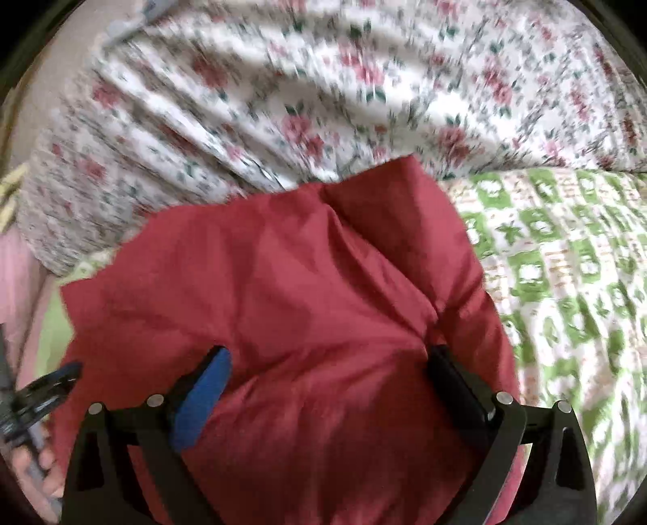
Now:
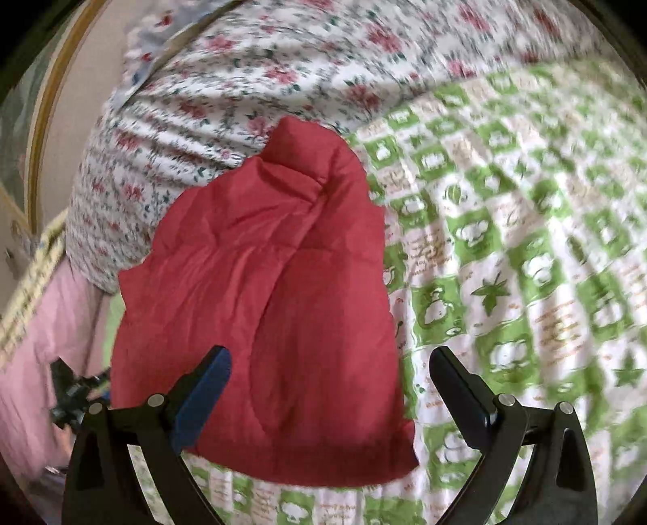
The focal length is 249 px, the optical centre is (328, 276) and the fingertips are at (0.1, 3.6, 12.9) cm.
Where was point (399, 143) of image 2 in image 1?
[491, 230]
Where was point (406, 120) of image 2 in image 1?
[497, 197]
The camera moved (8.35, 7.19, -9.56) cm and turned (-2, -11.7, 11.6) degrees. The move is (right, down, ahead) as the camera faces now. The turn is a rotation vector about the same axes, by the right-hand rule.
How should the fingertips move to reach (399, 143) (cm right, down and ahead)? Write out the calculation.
Same point in image 1: (491, 230)
Lens distortion: too large to triangulate
Estimated depth: about 24.3 cm
Right of the camera: about 8.0 cm
Down from the camera: about -15.0 cm
Offset = (right, down, depth) - fingertips = (8.0, -15.0, 24.3) - (0.1, 3.6, 12.9) = (7.9, -18.6, 11.4) cm
Would the fingertips close on that exact spot? no
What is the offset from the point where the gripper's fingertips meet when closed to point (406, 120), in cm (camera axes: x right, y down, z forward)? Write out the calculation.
Same point in image 1: (497, 197)
Lens distortion: too large to triangulate
Estimated depth: about 24.7 cm
Right of the camera: about 9.4 cm
Down from the camera: about -18.8 cm
Offset = (right, down, depth) - fingertips = (9.4, -18.8, 24.7) - (0.1, 3.6, 12.9) = (9.3, -22.4, 11.8) cm
Would the fingertips close on that exact spot? no
